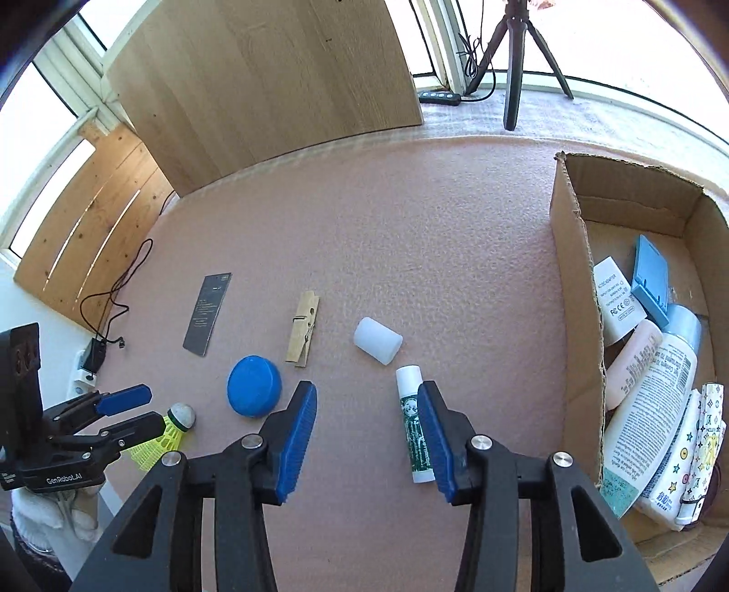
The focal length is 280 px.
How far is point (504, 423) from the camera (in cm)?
14.3
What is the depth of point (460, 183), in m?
0.233
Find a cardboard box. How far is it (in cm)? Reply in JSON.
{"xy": [596, 206], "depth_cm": 15.3}
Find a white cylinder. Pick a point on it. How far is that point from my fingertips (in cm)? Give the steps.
Where the fingertips would meet: pixel (368, 393), depth ≈ 12.9 cm
White cylinder: pixel (381, 342), depth ≈ 18.2 cm
Ahead = object depth - fingertip depth = 18.2 - 12.9 = 5.3 cm
Right of the fingertips ≈ 0.9 cm
Down from the fingertips ≈ -2.0 cm
Total distance = √(ahead² + right² + down²) = √(5.3² + 0.9² + (-2.0)²) = 5.7 cm
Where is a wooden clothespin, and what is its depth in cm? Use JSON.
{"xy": [300, 342], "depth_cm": 20.7}
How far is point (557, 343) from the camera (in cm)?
15.0
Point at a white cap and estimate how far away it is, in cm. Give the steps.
Position in the image: (408, 377)
Opposite edges: (406, 366), (412, 394)
Span in pixels = √((412 - 406)² + (394 - 366)²) = 29 px
Real span ≈ 1.7 cm
Distance = focal length × real span / span in pixels = 280 × 1.7 / 29 = 16.4 cm
